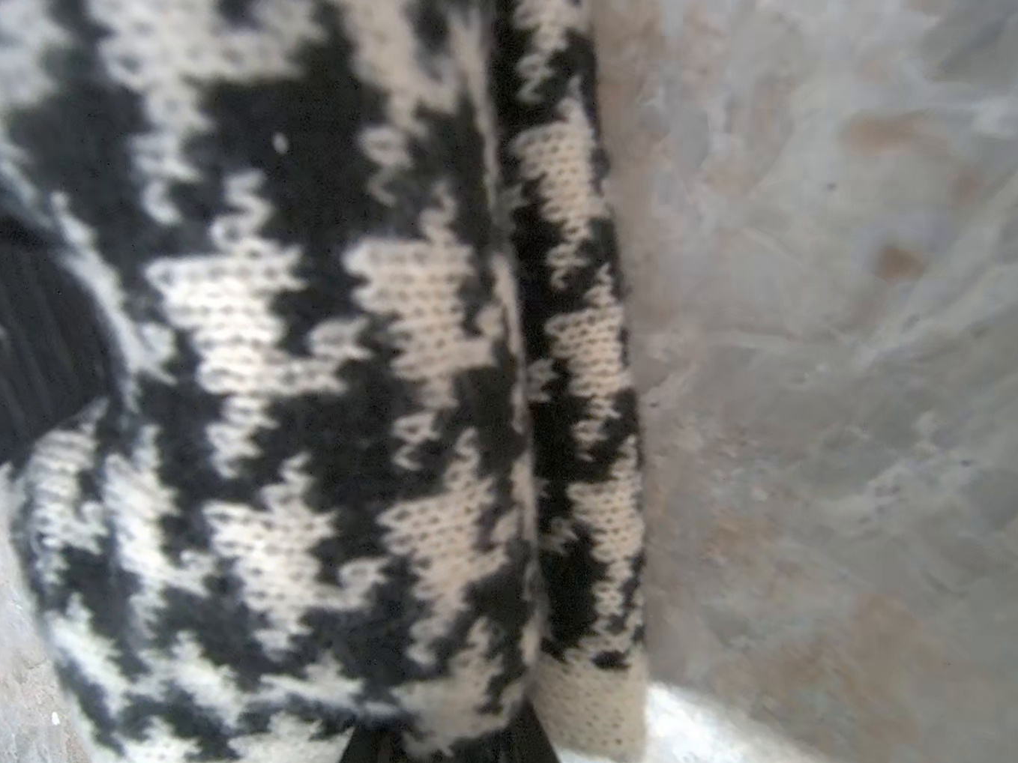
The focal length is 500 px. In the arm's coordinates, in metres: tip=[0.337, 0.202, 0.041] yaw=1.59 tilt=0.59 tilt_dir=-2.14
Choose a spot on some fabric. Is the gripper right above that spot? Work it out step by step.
Fabric: at (329, 531)
Going straight down, the gripper lands at: (451, 699)
Offset right in the picture ≈ 0.001 m
Offset up in the picture ≈ 0.042 m
Picture right, in the arm's axes = (cos(yaw), sin(yaw)) = (cos(1.59), sin(1.59)) = (-0.019, 1.000)
Picture up, in the arm's axes = (-sin(yaw), cos(yaw)) = (-1.000, -0.019)
Move = offset right * picture right + offset up * picture up = 0.001 * (-0.019, 1.000) + 0.042 * (-1.000, -0.019) = (-0.042, 0.000) m
New position = tip + move = (0.337, 0.202) + (-0.042, 0.000) = (0.295, 0.202) m
Length of the move = sqrt((-0.042)^2 + 0.000^2) = 0.042 m
Lined up (within 0.02 m)? 0.042 >= 0.02, so no
